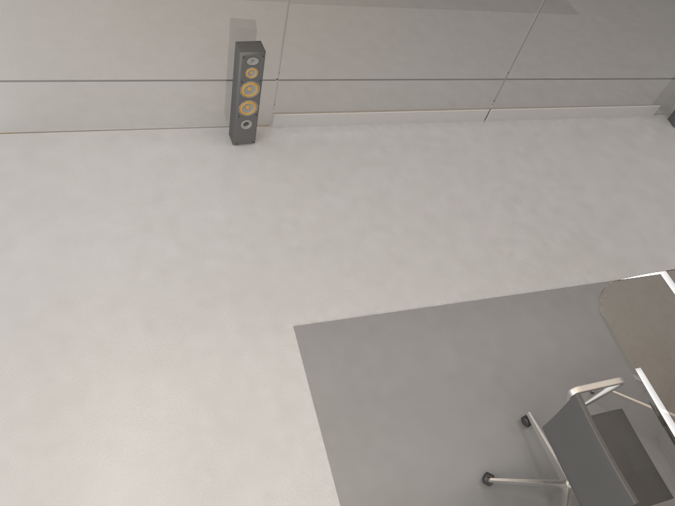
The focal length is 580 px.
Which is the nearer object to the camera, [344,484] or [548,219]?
[344,484]

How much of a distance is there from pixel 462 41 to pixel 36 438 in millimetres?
3371

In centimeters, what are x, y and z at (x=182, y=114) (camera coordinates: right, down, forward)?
(-100, -90, 378)

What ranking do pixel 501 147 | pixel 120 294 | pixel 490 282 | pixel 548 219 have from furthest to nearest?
pixel 501 147 > pixel 548 219 > pixel 490 282 > pixel 120 294

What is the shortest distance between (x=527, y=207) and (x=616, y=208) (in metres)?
0.74

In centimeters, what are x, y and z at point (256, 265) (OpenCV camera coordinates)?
(-46, 7, 332)

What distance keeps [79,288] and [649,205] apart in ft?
12.9

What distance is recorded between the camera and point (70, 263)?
309cm

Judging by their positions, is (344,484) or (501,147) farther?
(501,147)

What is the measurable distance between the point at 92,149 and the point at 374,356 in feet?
7.00

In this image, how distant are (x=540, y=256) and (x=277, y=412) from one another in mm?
2039

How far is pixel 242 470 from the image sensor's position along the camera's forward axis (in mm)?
2620

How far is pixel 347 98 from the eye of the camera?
4033 mm

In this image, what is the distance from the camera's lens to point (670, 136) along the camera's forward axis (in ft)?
16.4

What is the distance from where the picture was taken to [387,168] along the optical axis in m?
4.03

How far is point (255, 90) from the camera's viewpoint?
11.7 ft

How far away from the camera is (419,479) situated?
2753 mm

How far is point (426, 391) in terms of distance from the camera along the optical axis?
3038 millimetres

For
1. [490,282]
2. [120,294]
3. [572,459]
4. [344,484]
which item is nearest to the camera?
[572,459]

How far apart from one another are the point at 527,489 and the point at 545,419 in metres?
0.41

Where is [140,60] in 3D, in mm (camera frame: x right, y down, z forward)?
(-1140, -1117, 3387)

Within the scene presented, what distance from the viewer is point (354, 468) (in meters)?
2.72

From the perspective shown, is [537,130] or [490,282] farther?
[537,130]
